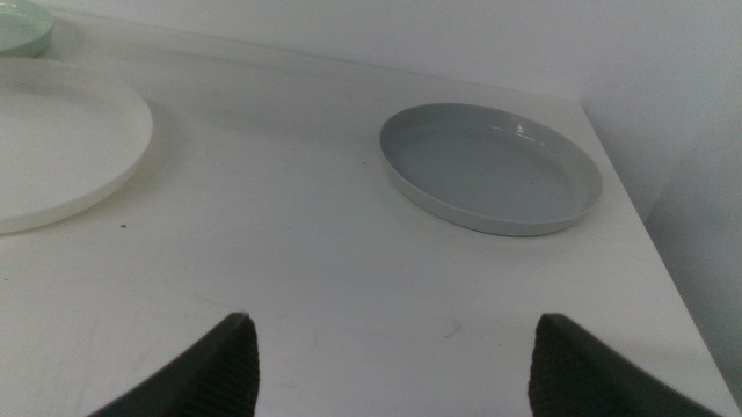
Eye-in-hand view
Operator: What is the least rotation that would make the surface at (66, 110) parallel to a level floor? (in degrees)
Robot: ~0°.
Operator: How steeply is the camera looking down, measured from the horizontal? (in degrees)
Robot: ~35°.
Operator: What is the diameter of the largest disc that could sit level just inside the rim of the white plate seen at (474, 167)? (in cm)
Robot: ~17.7cm.
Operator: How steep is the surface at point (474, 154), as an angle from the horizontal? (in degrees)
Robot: ~0°.
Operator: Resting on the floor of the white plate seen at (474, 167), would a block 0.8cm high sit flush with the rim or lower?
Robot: Yes.
